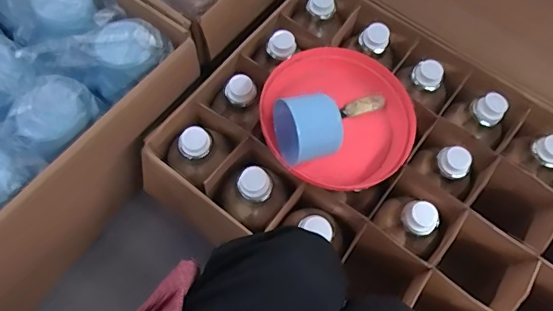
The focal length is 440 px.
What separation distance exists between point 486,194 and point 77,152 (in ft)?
2.171

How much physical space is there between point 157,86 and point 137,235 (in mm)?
282

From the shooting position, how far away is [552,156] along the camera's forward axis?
0.705 meters

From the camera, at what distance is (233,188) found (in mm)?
701

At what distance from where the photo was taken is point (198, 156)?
67.8 cm

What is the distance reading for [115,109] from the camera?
2.095ft

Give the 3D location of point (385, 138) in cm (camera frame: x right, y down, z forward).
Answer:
(17.0, -2.6, 69.5)

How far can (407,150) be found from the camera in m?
0.655

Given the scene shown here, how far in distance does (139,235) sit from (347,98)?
43.9 cm

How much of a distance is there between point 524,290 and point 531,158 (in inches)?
8.92

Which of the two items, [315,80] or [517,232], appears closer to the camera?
[315,80]

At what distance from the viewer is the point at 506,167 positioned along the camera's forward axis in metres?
0.713

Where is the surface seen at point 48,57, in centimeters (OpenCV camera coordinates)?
(-36.1, -15.5, 69.4)

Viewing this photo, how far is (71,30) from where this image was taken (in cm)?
71.8

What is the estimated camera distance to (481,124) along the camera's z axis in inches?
28.60

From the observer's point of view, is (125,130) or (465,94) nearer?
(125,130)

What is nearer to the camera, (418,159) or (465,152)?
(465,152)

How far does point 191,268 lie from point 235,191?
291 mm

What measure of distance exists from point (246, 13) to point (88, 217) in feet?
1.488

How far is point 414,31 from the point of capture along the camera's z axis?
79.8 cm

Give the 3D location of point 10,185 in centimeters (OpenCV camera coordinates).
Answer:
(-36.6, 4.2, 60.1)
